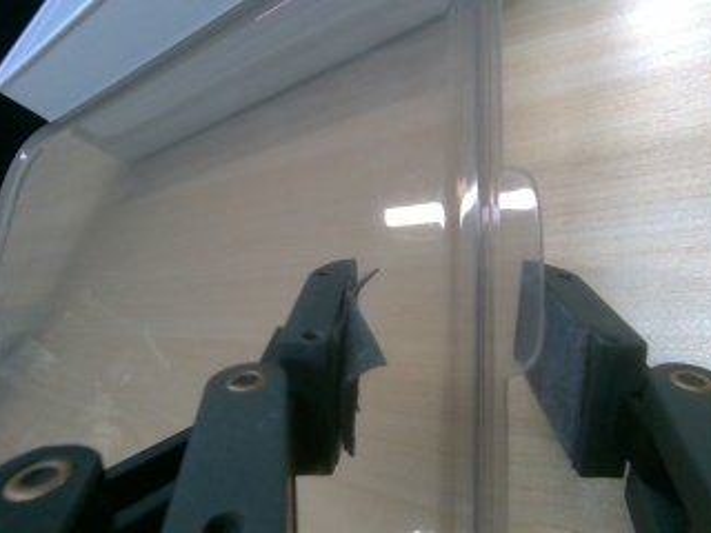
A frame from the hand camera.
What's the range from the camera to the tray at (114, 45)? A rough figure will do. 9 inches.
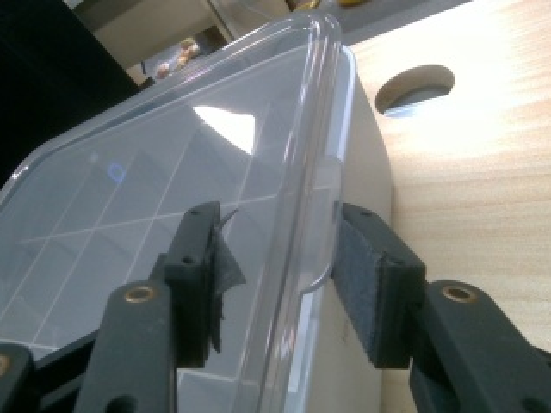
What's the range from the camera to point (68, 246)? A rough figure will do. 9 inches.
